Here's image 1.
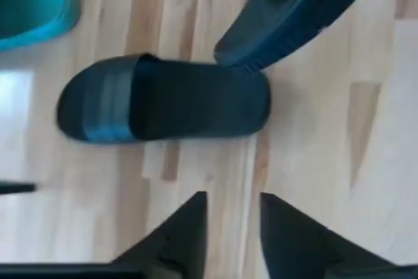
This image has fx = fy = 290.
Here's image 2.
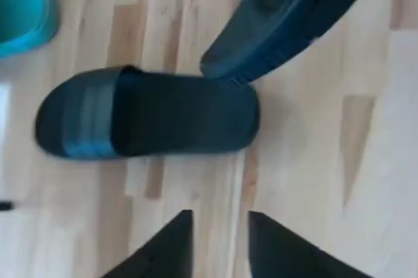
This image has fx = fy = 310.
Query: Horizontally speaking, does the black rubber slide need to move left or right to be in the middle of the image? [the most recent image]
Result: right
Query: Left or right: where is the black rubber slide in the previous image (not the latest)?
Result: left
